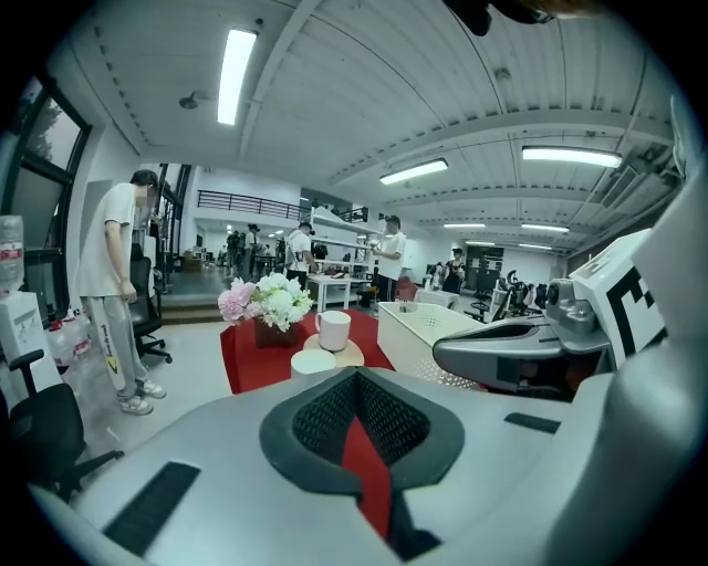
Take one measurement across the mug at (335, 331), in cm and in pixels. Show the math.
Actual span ≈ 8.5 cm
Endpoints: (318, 331), (349, 331)
Span in pixels = 349 − 318 = 31 px
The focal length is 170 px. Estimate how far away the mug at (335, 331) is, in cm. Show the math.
Distance = focal length × actual span ÷ span in pixels = 170 × 8.5 ÷ 31 = 46.6 cm
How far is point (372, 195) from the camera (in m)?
3.95
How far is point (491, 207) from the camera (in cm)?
317.4
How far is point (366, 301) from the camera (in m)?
3.74
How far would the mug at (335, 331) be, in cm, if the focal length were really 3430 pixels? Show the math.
Distance = focal length × actual span ÷ span in pixels = 3430 × 8.5 ÷ 31 = 940.5 cm
